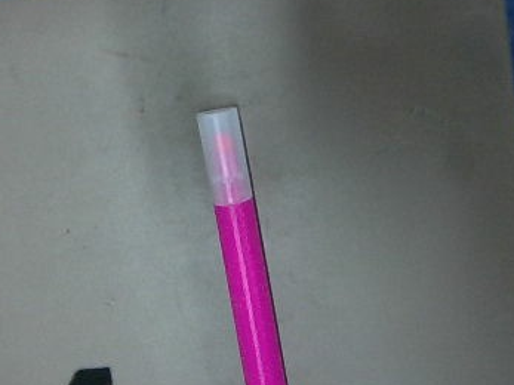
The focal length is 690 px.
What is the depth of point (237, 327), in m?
0.264
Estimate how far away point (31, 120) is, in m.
0.264
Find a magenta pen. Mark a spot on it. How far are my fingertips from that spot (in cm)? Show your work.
Where the fingertips would meet: at (318, 380), depth ≈ 16.0 cm
Magenta pen: at (219, 125), depth ≈ 25.5 cm
Forward = object depth − fingertip depth = 25.5 − 16.0 = 9.5 cm
Right of the fingertips ≈ -2.9 cm
Down from the fingertips ≈ -6.1 cm
Total distance = √(forward² + right² + down²) = √(9.5² + (-2.9)² + (-6.1)²) = 11.7 cm
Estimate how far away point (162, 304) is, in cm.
27.4
